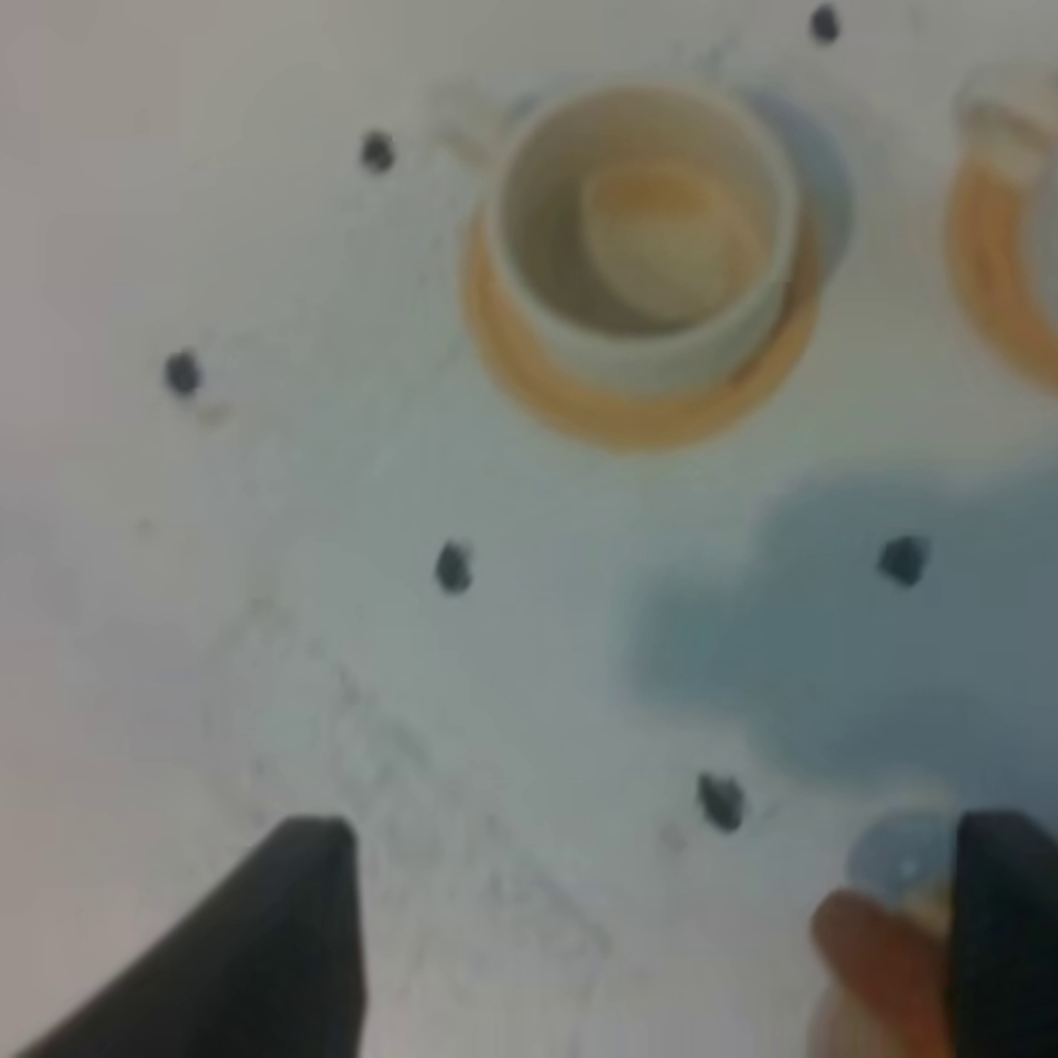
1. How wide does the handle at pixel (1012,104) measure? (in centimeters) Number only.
2.1
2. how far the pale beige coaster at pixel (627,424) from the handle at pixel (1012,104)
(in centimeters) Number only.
9.4
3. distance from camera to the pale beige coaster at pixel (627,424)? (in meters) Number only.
0.274
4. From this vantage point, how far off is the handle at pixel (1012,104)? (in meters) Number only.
0.250
